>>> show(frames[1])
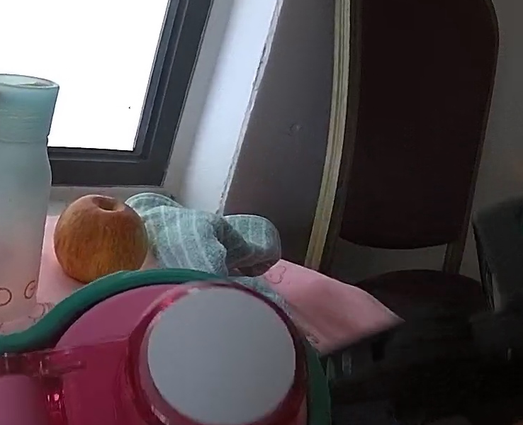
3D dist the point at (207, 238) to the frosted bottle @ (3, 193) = 15.8cm.
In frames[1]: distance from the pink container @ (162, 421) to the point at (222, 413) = 1.1cm.
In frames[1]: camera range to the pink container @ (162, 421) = 8.5cm.
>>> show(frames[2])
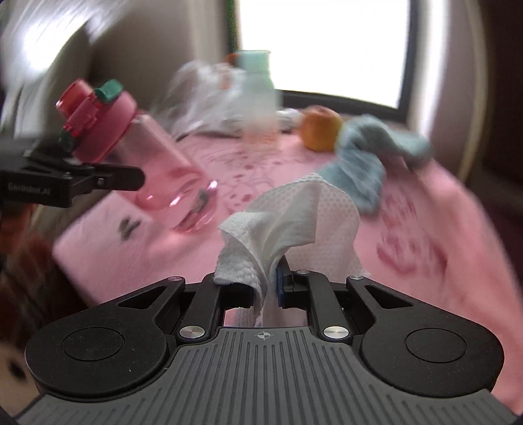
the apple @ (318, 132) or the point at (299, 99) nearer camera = The apple @ (318, 132).
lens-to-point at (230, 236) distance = 10.4cm.
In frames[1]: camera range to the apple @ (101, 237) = 40.5cm.
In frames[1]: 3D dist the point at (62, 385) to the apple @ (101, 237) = 32.5cm.
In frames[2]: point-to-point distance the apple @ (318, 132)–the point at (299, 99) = 25.7cm.
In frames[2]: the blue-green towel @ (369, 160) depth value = 27.2cm.
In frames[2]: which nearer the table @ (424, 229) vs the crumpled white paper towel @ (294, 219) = The crumpled white paper towel.
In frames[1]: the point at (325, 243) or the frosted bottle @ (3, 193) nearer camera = The frosted bottle @ (3, 193).
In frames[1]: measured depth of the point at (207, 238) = 40.0cm.
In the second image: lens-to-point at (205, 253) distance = 22.6cm.
